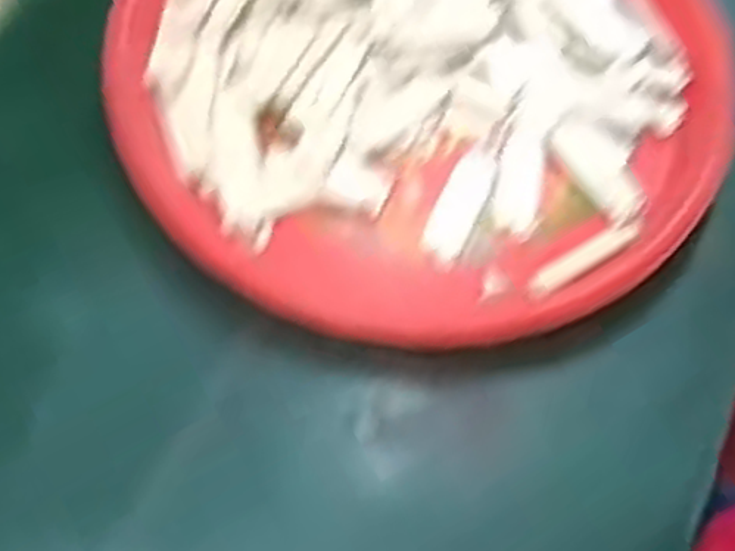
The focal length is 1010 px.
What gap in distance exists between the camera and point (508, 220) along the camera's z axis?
0.465 m

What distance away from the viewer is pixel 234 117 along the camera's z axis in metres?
0.471

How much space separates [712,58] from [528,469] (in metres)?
0.231

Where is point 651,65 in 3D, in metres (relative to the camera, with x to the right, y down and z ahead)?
(0.142, -0.105, 0.492)

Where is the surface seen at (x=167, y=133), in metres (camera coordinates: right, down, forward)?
(-0.091, -0.066, 0.468)

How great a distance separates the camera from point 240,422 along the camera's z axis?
1.390 ft

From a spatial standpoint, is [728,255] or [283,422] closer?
[283,422]

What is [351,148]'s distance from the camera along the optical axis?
1.541 ft

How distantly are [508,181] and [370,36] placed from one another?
0.100 meters

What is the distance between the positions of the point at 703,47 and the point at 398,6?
6.20 inches

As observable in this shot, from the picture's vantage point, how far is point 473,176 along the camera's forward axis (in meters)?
0.476

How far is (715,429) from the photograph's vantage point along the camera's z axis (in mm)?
440

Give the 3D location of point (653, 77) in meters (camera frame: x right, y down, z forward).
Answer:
(0.143, -0.099, 0.492)

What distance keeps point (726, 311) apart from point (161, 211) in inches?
10.18

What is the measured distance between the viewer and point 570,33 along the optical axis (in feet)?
1.643

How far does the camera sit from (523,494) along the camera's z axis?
1.427 feet

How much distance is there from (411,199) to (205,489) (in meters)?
0.156

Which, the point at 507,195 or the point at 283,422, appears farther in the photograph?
the point at 507,195

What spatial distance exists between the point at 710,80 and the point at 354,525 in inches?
10.93

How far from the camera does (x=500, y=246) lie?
0.462m
